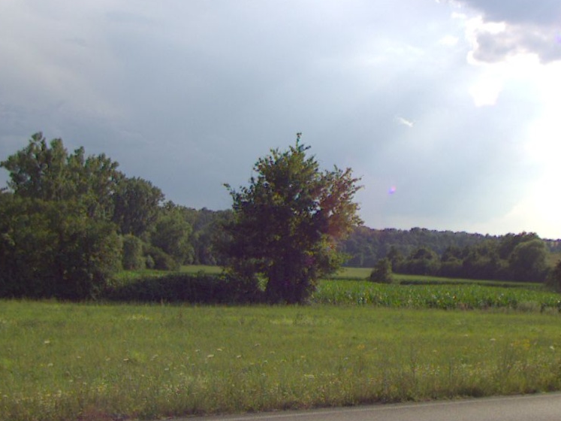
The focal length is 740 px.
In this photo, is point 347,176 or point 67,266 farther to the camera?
point 347,176

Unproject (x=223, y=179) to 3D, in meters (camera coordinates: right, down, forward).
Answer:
(-3.36, -1.70, 43.68)

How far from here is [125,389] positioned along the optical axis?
904 cm

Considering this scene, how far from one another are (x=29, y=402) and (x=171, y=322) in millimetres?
11544

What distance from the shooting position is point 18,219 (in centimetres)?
3762

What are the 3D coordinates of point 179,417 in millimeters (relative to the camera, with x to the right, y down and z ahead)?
(-1158, 2251, 8159)

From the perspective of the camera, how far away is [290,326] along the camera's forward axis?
19.8 m

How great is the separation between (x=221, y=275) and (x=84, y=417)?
33.2 metres

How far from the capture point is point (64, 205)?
38504mm

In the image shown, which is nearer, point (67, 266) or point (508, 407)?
point (508, 407)

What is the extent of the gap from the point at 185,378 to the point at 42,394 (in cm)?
179

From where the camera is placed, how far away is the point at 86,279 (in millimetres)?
38110

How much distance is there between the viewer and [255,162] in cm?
4447

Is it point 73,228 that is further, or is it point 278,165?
point 278,165

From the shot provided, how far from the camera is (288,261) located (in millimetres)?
42530

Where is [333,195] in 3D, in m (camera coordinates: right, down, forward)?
(2.93, -0.80, 42.33)

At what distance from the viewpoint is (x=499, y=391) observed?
11.3 m

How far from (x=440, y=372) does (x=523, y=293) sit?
44112 mm

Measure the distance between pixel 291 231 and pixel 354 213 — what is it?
3842 mm

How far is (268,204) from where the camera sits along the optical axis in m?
41.2

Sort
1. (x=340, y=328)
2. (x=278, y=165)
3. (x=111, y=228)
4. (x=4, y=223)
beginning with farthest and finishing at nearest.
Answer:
(x=278, y=165) → (x=111, y=228) → (x=4, y=223) → (x=340, y=328)

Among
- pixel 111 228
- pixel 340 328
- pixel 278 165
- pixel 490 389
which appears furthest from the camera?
pixel 278 165

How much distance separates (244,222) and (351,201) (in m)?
6.17
